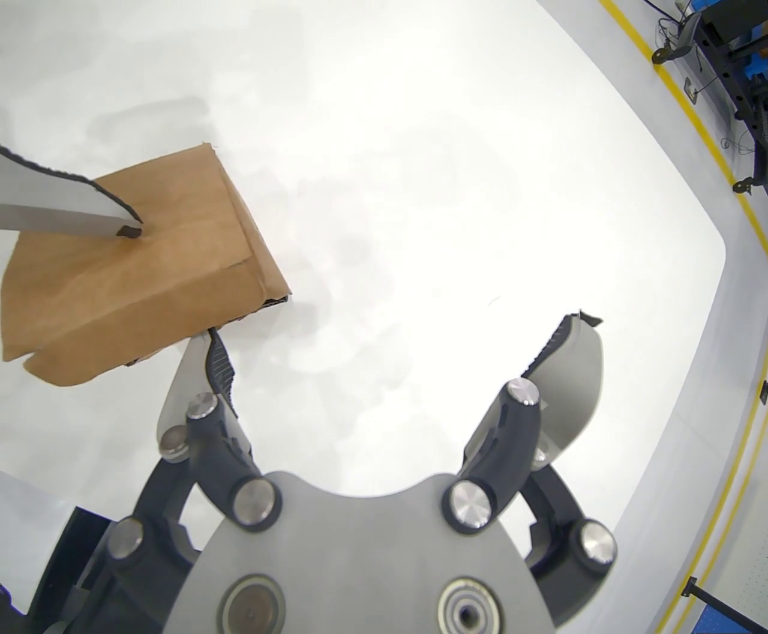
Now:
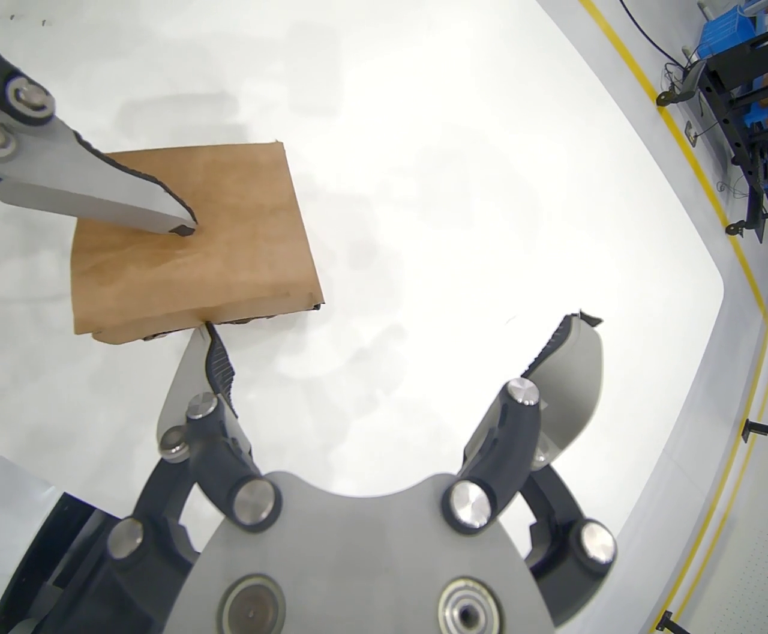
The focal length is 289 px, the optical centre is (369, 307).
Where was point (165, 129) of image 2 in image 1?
[137, 139]
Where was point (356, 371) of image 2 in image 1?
[352, 366]
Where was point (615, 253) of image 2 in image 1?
[613, 226]
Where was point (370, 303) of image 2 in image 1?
[360, 298]
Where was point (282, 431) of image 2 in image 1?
[283, 430]
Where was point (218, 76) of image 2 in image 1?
[185, 79]
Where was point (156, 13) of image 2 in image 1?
[117, 21]
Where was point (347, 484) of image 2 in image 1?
[352, 477]
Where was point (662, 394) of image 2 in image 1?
[669, 366]
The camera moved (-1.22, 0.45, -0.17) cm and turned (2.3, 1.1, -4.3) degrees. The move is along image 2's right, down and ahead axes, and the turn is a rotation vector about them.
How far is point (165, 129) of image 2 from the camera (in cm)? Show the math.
Match in image 1: (137, 139)
Lens distortion: too large to triangulate
Depth by eye: about 18.7 cm
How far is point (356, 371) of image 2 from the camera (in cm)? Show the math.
Match in image 1: (352, 366)
Lens distortion: small
With the camera's turn undone = (352, 366) rotated by (-2.3, -1.1, 4.3) degrees = (341, 377)
Disparity in x = 341 - 356 = -15 px
Pixels from centre = 341 - 369 = -28 px
Depth = (focal length * move right - pixels from centre * move ahead) / disparity = (289 * (-1.22) - (-28) * (-0.17)) / (-15) = (-352.58 - 4.76) / (-15) = -357.34 / (-15) = 23.8 cm
